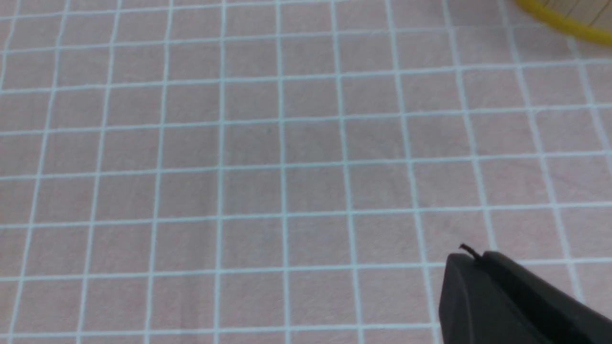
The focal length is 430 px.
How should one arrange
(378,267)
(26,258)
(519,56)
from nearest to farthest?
(378,267) → (26,258) → (519,56)

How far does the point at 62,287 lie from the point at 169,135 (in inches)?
5.24

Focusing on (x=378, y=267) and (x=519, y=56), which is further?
(x=519, y=56)

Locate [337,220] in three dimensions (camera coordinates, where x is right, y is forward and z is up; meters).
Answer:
(0.021, 0.308, -0.031)

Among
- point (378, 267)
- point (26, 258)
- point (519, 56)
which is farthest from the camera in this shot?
point (519, 56)

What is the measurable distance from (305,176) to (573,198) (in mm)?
188

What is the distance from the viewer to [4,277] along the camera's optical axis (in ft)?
1.027

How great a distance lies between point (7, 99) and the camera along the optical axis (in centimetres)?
36.5

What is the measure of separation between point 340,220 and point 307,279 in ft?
0.153

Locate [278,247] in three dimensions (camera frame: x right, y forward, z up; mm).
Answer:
(-21, 305, -50)

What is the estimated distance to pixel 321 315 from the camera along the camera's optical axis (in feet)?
0.940

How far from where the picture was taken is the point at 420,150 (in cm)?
32.2

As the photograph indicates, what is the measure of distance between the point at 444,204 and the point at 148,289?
21.5 cm

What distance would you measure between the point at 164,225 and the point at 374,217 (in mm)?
153

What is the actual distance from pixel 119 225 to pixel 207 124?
0.328 ft

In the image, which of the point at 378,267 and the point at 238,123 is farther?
the point at 238,123

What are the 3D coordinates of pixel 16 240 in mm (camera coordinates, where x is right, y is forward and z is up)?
(-217, 322, -47)

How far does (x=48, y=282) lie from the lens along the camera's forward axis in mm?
310

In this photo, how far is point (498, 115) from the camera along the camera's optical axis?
327 mm

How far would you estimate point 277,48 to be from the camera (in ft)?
1.195

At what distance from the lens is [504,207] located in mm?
302

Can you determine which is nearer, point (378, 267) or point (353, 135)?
point (378, 267)

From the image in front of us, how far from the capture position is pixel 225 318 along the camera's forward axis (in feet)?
0.955
